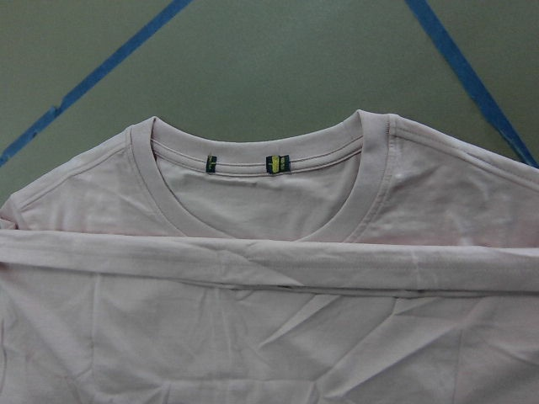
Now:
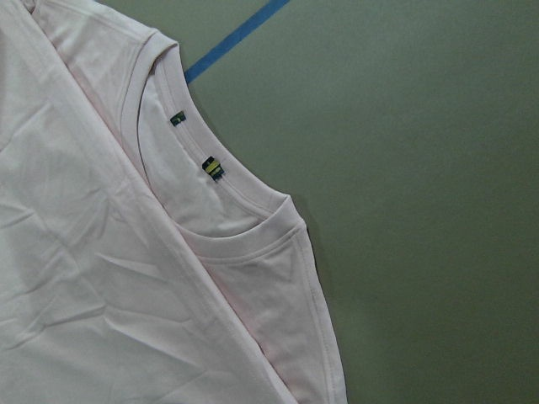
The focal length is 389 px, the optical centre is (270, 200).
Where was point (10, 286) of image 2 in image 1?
out of view
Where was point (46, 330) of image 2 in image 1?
out of view
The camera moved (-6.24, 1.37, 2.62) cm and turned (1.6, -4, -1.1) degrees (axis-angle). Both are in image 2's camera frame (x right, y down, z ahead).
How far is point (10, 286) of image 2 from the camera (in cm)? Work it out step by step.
Match in image 1: out of view, so can't triangulate
Depth ≈ 36.3 cm
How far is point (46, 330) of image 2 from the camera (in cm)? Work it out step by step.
Match in image 1: out of view, so can't triangulate
Depth ≈ 34.8 cm
